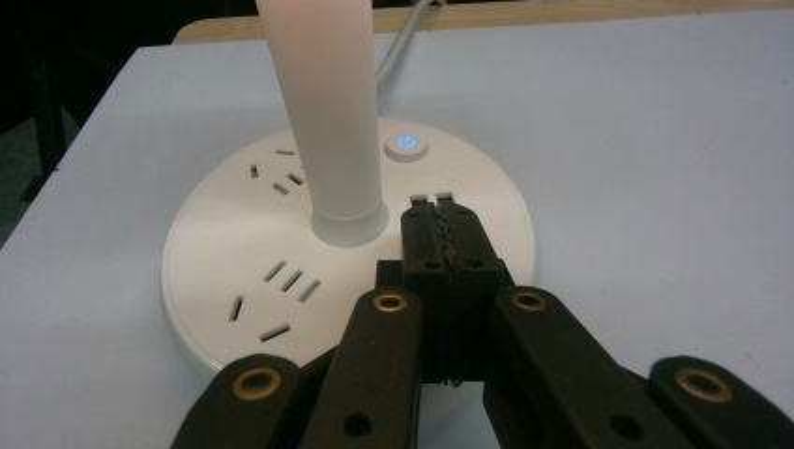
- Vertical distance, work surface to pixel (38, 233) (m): 0.000
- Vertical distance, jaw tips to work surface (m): 0.038
